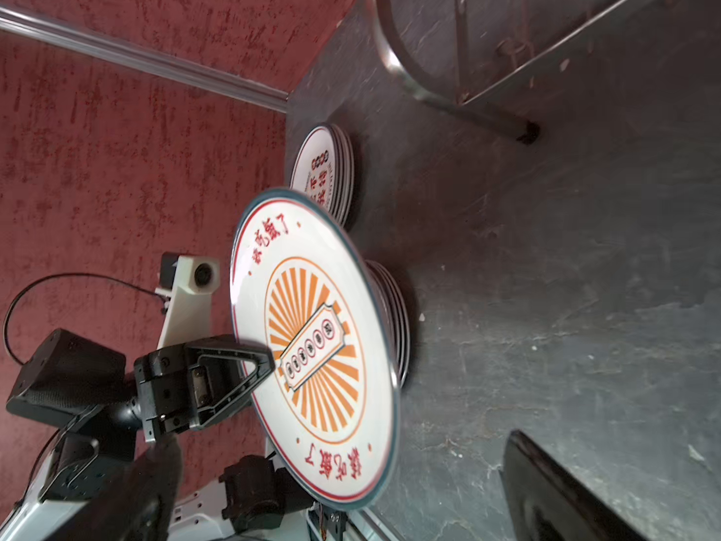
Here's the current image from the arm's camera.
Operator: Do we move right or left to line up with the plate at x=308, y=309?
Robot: left
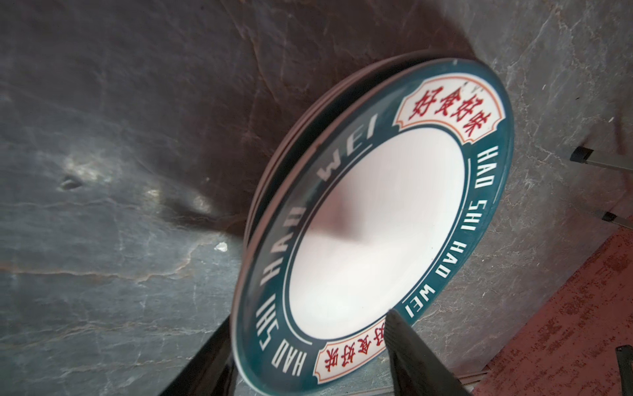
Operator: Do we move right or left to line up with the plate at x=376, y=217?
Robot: right
